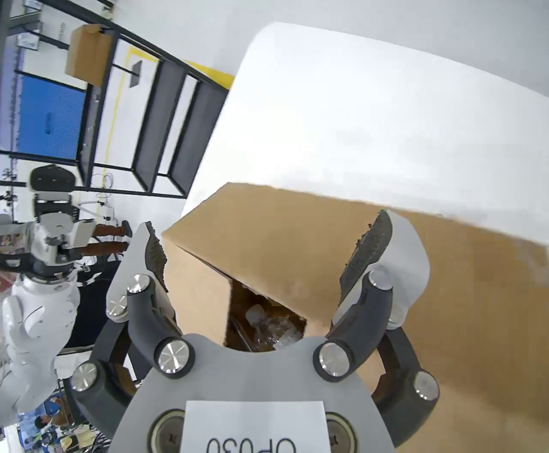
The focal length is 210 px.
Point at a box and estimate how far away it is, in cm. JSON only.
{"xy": [90, 46], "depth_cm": 77.8}
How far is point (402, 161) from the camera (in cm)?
21.9
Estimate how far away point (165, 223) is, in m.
1.926
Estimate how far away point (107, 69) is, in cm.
84.8
